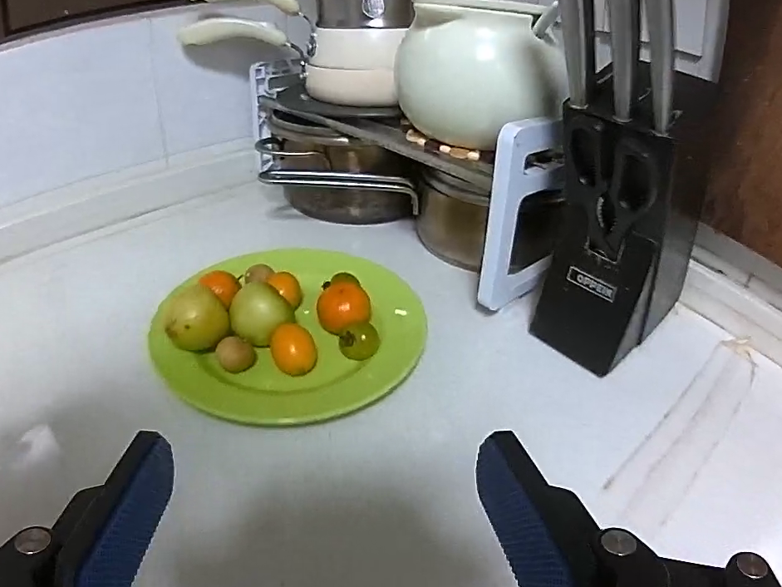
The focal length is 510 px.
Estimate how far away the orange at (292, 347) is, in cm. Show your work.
Physical size ≈ 3.9 cm
Edge pixels: (282, 324), (304, 374)
Size in pixels = sqrt((304 - 282)^2 + (374 - 324)^2) = 55 px
Depth = focal length * physical size / size in pixels = 510 * 3.9 / 55 = 36.2 cm
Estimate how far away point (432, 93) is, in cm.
38.5
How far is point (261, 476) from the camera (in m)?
0.305
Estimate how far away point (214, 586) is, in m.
0.240
